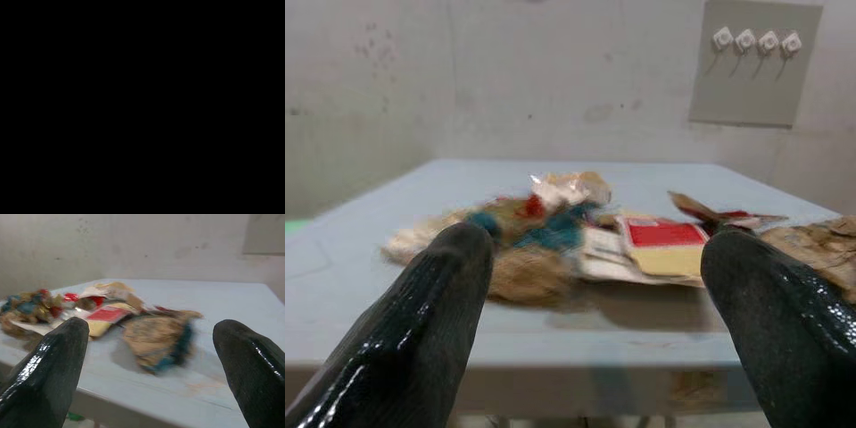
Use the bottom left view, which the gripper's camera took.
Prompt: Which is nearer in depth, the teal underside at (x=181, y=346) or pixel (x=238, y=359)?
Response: pixel (x=238, y=359)

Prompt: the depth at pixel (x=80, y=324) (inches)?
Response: 3.7

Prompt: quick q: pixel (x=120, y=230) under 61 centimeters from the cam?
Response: No

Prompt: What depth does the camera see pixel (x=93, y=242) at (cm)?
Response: 103.5

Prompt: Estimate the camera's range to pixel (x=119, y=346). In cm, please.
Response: 31.6

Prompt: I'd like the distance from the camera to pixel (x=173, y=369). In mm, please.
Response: 252

